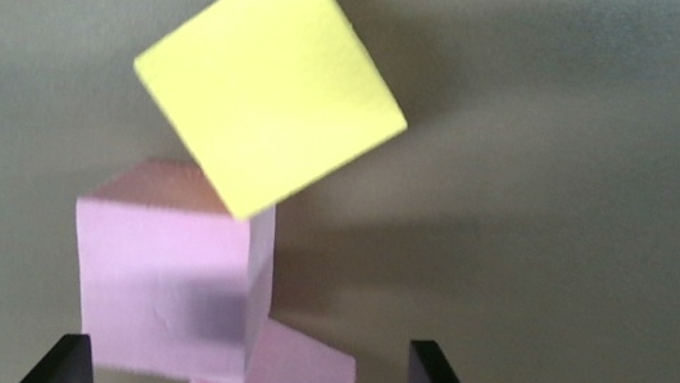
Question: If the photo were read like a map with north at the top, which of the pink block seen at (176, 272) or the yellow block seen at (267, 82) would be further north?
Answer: The yellow block

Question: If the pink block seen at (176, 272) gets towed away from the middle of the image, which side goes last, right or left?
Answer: Right

